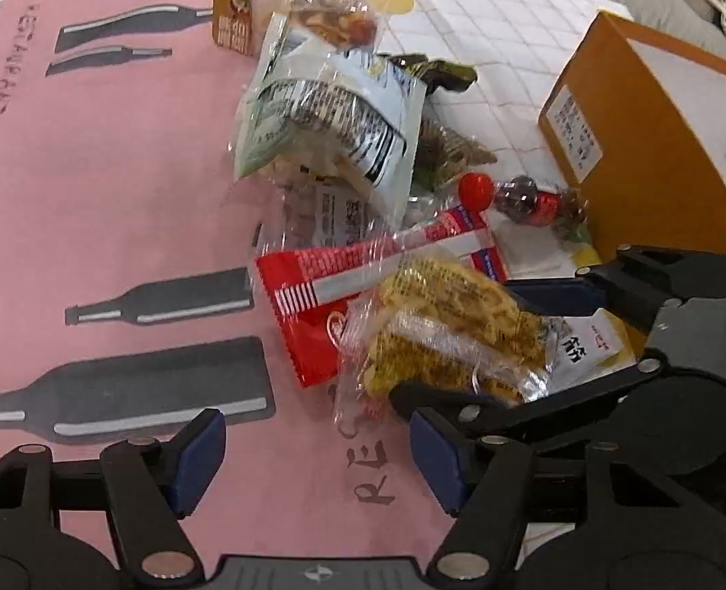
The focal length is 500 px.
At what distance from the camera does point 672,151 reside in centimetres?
23.2

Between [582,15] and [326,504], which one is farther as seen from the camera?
[582,15]

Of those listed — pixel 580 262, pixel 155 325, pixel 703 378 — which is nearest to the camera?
pixel 703 378

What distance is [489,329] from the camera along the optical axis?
0.210m

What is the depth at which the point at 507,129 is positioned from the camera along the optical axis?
0.355 m

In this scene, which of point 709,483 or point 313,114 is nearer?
point 709,483

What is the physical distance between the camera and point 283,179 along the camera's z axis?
27.8 cm

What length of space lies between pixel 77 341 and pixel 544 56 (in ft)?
1.502

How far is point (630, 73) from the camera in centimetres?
25.3

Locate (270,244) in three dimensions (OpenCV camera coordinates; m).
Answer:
(-0.050, -0.027, 0.270)

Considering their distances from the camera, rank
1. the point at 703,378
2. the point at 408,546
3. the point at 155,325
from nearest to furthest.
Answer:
1. the point at 703,378
2. the point at 408,546
3. the point at 155,325

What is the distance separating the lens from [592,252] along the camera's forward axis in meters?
0.307

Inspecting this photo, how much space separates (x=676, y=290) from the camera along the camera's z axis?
0.169 meters

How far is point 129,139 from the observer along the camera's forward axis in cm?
28.4

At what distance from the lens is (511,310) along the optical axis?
0.719 feet

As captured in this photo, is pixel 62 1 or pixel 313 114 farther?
pixel 62 1

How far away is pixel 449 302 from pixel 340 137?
0.088 metres

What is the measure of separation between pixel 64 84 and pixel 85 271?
0.547 feet

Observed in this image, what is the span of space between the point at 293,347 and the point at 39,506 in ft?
0.486

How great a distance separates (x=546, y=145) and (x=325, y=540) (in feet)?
1.023

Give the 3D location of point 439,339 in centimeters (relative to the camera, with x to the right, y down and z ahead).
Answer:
(3.0, 1.7, 19.6)

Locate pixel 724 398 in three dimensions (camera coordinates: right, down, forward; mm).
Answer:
(106, 29, 116)

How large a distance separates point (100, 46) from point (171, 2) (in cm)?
8.2
